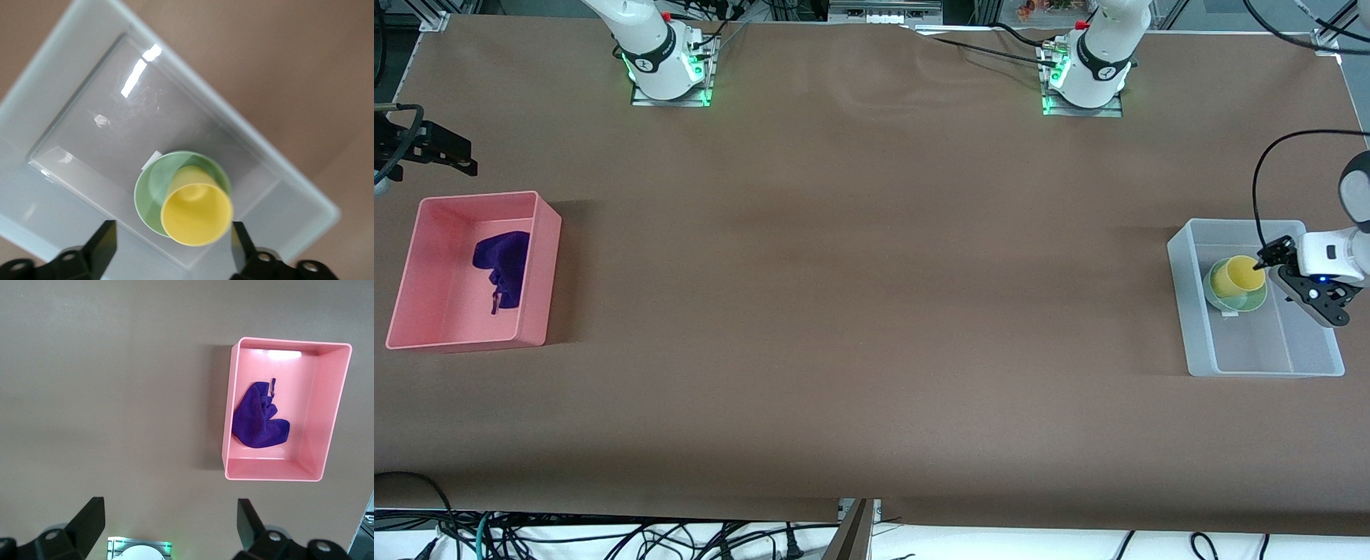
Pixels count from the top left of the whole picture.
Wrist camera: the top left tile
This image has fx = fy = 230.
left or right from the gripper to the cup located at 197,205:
right
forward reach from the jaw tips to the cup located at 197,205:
5.8 in
